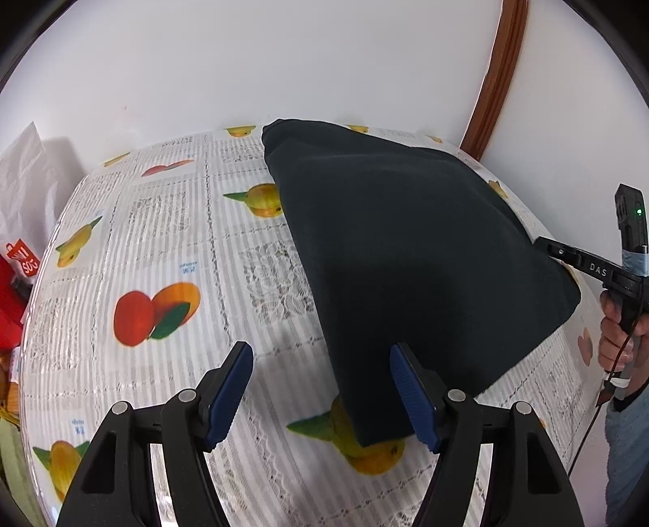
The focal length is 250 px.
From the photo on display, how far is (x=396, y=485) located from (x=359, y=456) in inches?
1.34

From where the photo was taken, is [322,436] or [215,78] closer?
[322,436]

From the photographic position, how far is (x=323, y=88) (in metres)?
0.383

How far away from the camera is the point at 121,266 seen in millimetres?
181

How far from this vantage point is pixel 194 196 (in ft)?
0.824

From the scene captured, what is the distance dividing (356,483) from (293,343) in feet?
0.346

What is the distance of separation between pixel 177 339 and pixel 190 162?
27.0cm

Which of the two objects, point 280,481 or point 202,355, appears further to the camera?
point 202,355

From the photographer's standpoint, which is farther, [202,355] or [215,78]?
[215,78]

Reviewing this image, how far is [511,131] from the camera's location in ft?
1.470

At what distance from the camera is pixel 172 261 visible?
7.62 inches

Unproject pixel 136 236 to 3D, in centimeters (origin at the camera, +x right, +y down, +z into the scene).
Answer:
(-19.4, -4.5, 20.5)

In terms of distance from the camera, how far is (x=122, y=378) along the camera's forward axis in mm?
127

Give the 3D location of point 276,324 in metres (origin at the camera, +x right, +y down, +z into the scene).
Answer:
(-0.032, 0.033, 0.175)

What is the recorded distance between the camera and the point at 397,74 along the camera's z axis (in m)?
0.386

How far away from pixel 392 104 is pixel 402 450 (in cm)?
61.6

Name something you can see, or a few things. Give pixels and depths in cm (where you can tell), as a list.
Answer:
- white bag (24, 191)
- fruit-print cloth (162, 243): 20.4 cm
- dark navy garment (406, 251)
- red package (12, 300)

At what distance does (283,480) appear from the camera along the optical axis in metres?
0.110
